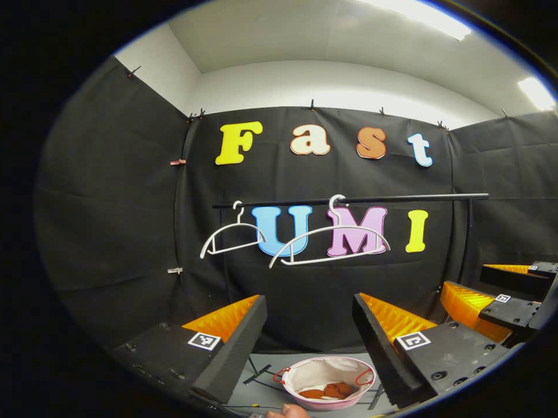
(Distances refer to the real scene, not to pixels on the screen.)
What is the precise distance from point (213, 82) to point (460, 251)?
2606 mm

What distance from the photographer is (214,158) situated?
1.073 meters

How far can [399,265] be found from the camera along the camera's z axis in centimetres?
93.9

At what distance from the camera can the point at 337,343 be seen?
3.019 ft

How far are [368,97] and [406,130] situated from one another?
420 millimetres

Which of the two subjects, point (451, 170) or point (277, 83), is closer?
point (451, 170)

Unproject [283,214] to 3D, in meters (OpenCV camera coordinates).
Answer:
(0.023, 0.035, 1.025)

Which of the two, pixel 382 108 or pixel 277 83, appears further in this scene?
pixel 277 83

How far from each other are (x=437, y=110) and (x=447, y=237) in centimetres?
132.1

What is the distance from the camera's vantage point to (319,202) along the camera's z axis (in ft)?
1.761

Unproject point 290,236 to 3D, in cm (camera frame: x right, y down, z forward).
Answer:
(6.3, 17.3, 101.3)

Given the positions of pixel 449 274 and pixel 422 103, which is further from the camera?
pixel 422 103

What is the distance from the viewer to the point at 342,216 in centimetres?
99.6

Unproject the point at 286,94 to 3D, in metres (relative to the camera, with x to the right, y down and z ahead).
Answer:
(0.018, -0.960, 1.138)

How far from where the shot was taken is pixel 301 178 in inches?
40.69

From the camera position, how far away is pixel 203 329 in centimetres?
8.5

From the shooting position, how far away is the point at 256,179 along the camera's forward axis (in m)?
1.048

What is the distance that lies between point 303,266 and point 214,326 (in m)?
0.958

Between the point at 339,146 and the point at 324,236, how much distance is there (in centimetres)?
62.2

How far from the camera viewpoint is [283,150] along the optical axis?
1.052 meters

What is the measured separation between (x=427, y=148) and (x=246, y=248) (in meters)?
1.444
